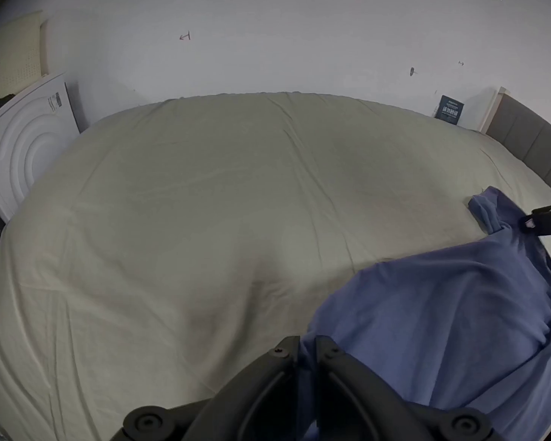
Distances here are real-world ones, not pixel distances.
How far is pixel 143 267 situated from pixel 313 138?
1.211 ft

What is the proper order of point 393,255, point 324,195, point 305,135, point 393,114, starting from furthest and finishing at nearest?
point 393,114 → point 305,135 → point 324,195 → point 393,255

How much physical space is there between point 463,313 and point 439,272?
2.23 inches

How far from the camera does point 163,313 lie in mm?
179

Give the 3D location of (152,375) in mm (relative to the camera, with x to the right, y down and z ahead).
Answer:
(-117, 131, 139)

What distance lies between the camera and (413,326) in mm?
153

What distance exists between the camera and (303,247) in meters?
0.229

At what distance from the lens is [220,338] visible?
0.539 ft

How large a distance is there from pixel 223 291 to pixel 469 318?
26.4 cm

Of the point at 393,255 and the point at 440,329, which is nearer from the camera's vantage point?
the point at 440,329

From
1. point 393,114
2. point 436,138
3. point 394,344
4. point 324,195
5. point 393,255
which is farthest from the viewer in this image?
point 393,114

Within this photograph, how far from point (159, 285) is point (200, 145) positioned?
0.947 feet

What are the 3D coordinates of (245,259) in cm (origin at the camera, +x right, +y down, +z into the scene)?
(-3.1, 4.0, 22.0)

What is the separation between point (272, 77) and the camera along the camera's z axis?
78.6 cm

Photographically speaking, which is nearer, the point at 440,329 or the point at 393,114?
the point at 440,329

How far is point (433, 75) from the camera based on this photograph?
0.668 metres

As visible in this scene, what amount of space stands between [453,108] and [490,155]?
1.401 feet

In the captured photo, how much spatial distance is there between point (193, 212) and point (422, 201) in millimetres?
339

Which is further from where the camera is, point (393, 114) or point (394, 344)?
point (393, 114)

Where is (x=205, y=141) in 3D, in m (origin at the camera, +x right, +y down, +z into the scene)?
(-0.144, -0.160, 0.407)

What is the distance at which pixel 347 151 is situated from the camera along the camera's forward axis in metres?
0.383

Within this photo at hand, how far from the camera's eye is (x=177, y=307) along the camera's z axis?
18.4 cm

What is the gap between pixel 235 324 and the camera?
0.566 ft
